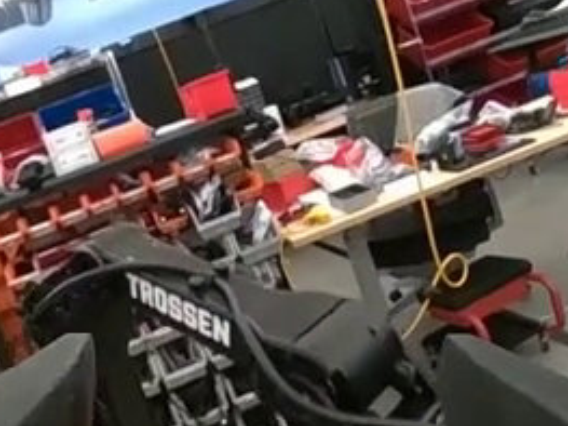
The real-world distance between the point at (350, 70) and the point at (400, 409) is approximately 4.52 metres.
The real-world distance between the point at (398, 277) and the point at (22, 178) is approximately 1.46 metres.
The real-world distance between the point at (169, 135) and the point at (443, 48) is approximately 3.07 metres.
